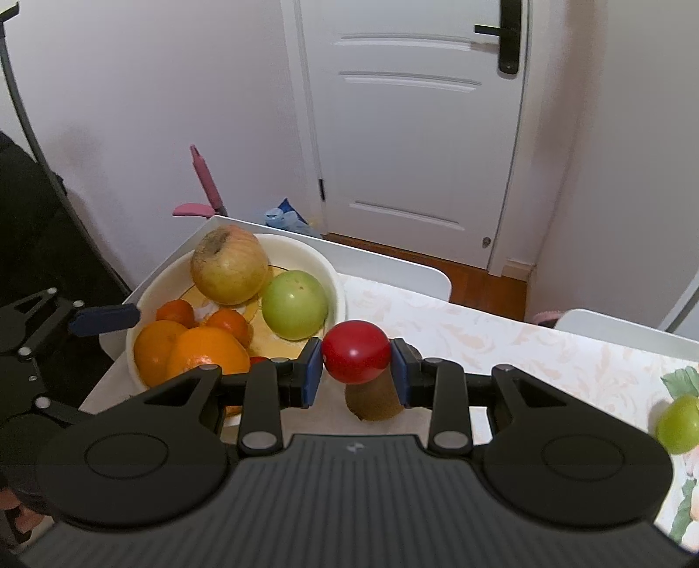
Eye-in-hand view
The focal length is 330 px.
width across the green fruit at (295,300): 0.05 m
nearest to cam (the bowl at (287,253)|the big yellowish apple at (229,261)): The big yellowish apple
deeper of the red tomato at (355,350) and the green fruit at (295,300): The green fruit
